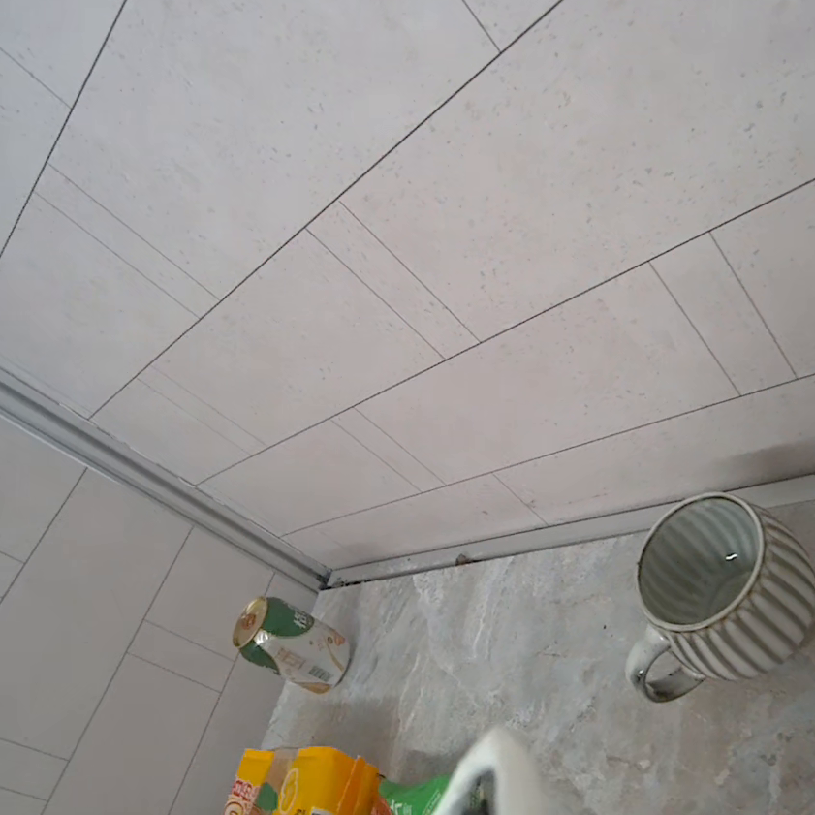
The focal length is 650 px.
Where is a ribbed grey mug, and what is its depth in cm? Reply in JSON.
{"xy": [723, 570], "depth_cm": 43.5}
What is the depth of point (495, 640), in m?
0.586
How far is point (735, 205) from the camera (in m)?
0.336
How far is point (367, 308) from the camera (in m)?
0.469
